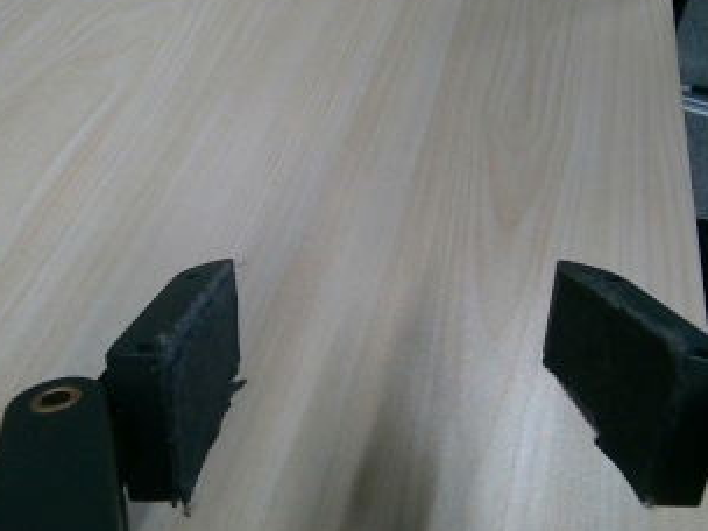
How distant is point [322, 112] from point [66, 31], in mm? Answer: 118
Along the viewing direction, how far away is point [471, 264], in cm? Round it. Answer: 17
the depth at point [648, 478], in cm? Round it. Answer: 7
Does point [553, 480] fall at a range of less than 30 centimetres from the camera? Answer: yes
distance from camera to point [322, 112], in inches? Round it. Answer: 8
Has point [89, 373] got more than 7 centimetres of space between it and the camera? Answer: yes
